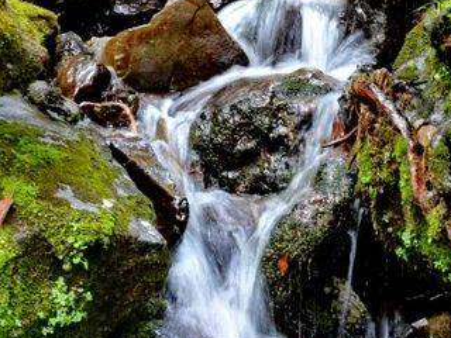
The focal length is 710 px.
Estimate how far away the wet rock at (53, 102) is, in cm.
473.8
